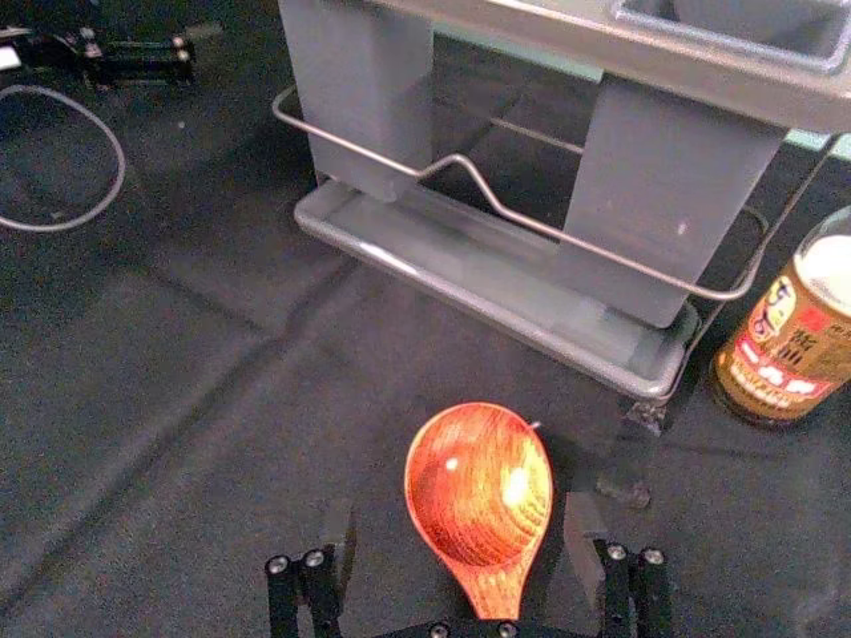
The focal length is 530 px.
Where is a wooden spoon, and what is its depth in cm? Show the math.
Pixel: (476, 471)
Endpoints: (408, 511), (549, 511)
Apparent span = 549 - 408 = 141 px
True span: about 5.6 cm
Distance = focal length * true span / apparent span = 530 * 5.6 / 141 = 21.0 cm
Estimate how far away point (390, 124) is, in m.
0.248
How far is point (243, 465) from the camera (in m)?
0.247
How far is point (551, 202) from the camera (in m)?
0.350
